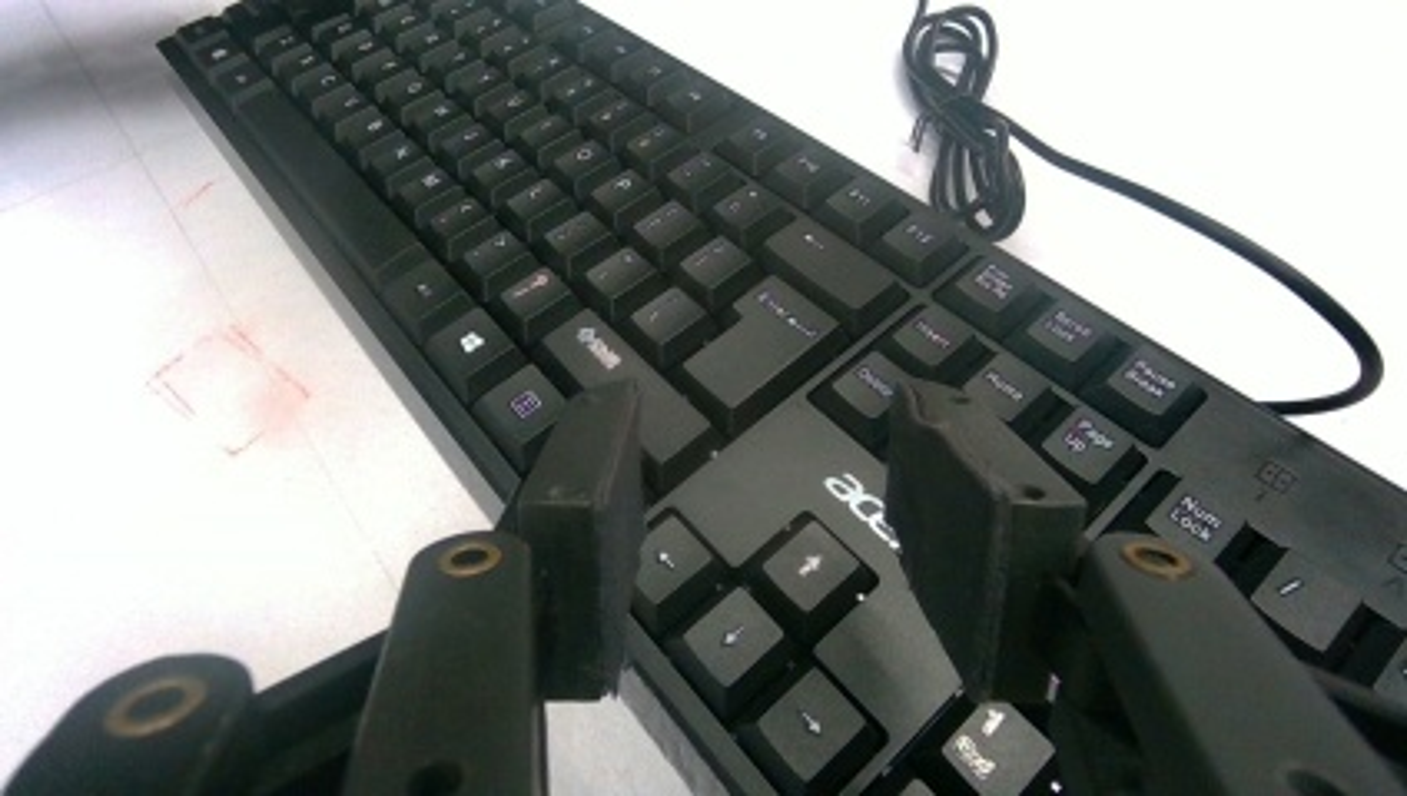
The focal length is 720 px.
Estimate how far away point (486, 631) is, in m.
0.059
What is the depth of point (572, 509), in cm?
7.1
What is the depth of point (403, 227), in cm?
19.6
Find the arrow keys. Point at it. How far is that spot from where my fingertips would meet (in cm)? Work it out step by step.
Where the fingertips would meet: at (759, 438), depth ≈ 11.2 cm
Arrow keys: at (771, 582), depth ≈ 13.1 cm
Forward = object depth - fingertip depth = 13.1 - 11.2 = 1.9 cm
Right of the fingertips ≈ 0.4 cm
Down from the fingertips ≈ 2.7 cm
Distance = sqrt(forward^2 + right^2 + down^2) = sqrt(1.9^2 + 0.4^2 + 2.7^2) = 3.3 cm
